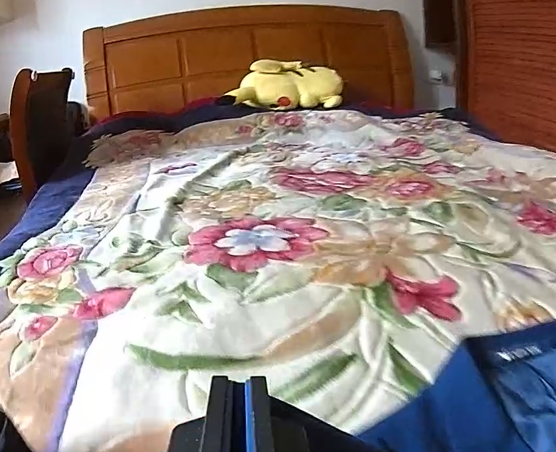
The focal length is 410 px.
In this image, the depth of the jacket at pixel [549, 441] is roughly 0.218 metres.
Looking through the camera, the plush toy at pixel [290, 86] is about 1.479 metres away.
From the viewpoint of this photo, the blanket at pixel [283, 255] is 0.531 metres away.
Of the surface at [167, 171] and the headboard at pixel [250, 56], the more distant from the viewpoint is the headboard at pixel [250, 56].
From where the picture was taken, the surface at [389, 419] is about 0.262 metres away.
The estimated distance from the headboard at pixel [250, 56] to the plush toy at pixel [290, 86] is 0.278 metres.
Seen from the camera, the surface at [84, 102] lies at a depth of 1.569 metres.
